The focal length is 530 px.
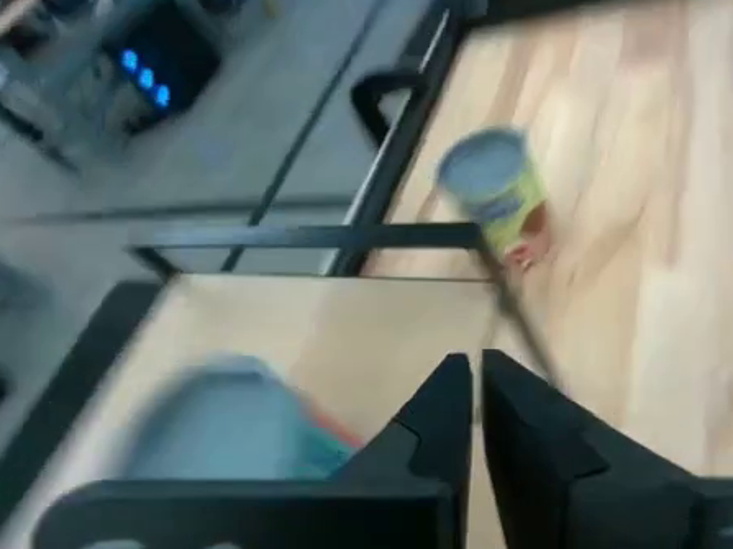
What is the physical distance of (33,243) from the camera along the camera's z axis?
10.164ft

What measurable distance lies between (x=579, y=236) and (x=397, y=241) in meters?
0.231

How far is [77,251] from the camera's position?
279.3 cm

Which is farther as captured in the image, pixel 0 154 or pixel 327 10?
pixel 0 154

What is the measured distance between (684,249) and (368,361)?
243mm

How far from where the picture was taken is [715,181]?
13.46 inches

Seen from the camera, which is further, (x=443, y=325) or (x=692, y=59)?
(x=692, y=59)

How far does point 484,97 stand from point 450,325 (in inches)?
15.45

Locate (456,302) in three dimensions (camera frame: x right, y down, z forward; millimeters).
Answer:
(35, 11, 202)

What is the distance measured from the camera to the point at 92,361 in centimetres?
213.7

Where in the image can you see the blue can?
(220, 425)

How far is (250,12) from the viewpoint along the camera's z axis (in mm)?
3736

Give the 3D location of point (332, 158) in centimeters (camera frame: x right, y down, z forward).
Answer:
(-13.4, -47.6, 221.1)

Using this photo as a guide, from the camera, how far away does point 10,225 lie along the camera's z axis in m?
3.427

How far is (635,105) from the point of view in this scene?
0.420 meters

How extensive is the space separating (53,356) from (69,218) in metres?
1.077

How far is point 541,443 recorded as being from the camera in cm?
6.5

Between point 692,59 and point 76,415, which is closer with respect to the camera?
point 692,59
